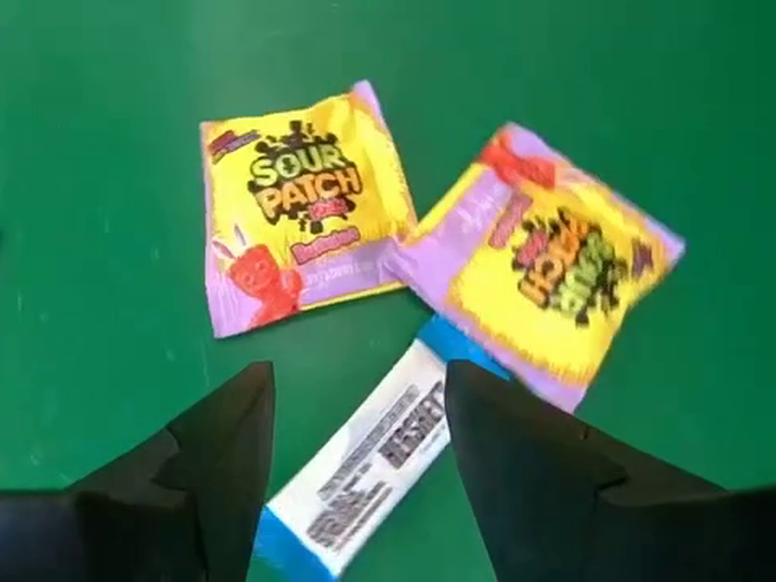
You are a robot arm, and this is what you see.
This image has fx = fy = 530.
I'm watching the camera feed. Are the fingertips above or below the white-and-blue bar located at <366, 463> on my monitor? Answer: above
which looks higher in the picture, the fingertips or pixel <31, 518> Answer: the fingertips
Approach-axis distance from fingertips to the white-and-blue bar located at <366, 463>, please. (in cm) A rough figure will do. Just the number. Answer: 4
